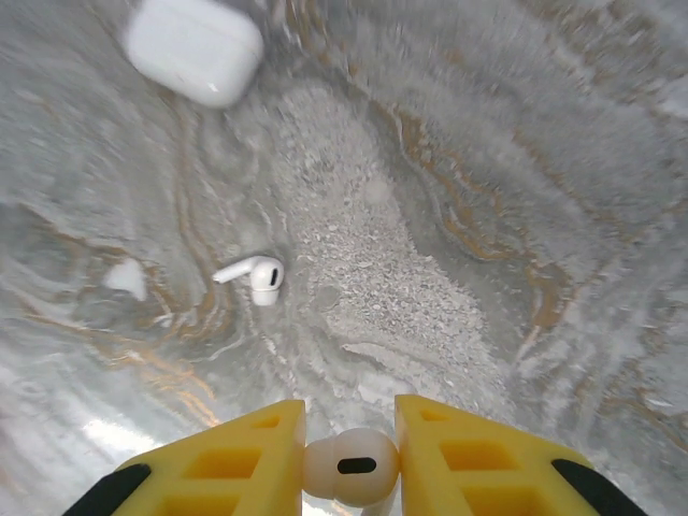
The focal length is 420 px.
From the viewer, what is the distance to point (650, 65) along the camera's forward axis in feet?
0.64

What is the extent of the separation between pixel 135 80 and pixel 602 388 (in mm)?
266

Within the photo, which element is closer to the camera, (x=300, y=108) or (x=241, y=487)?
(x=241, y=487)

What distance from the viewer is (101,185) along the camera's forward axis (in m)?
0.20

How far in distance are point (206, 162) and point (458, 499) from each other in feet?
0.61

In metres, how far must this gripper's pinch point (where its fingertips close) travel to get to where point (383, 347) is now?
0.10

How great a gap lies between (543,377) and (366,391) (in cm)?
8.1

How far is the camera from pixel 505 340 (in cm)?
19.2

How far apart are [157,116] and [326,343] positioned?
0.14 meters

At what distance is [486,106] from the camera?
7.77 inches

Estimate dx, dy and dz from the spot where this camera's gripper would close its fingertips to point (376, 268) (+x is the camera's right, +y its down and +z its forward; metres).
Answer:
(0.013, -0.031, 0.103)

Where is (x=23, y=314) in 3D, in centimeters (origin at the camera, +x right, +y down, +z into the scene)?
(-15.8, 2.8, 20.4)

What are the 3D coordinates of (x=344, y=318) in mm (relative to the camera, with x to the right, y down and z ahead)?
(-1, 29, 196)

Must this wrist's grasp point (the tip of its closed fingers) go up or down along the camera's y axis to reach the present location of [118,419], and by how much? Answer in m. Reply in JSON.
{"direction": "down", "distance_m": 0.042}

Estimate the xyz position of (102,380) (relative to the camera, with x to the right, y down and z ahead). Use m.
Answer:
(-0.117, 0.059, 0.200)

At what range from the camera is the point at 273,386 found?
7.74 inches

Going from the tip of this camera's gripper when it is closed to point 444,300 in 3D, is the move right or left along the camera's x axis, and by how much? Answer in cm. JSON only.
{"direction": "right", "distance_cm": 4.4}

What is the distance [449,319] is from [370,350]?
3.9 centimetres

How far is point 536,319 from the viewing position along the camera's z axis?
0.19 m

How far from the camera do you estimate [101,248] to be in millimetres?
203

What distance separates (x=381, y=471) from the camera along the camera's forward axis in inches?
3.23

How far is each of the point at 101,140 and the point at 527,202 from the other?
0.21 m

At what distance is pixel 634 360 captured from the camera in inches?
7.43

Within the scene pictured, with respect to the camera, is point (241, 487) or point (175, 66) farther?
point (175, 66)
